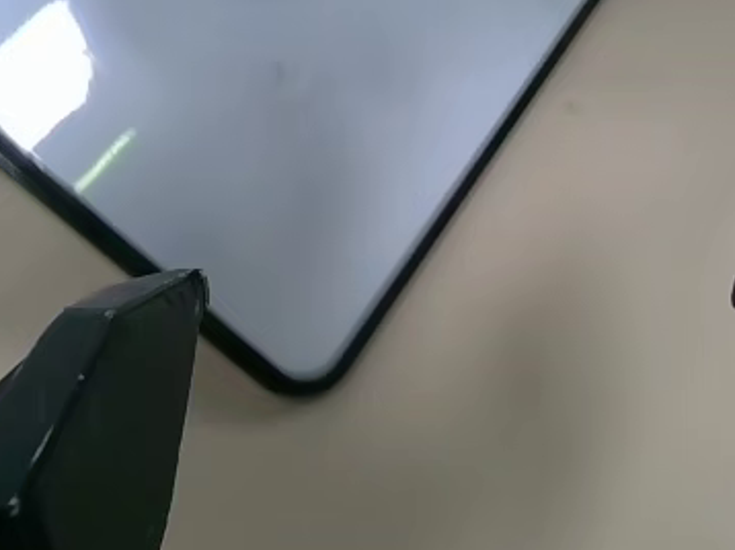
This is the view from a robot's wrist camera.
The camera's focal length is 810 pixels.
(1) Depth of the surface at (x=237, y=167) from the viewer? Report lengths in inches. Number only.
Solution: 6.6
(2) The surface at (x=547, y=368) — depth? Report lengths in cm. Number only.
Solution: 17.9
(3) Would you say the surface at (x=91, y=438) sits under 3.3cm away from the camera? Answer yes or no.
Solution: No
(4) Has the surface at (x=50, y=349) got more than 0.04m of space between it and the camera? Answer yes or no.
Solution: Yes
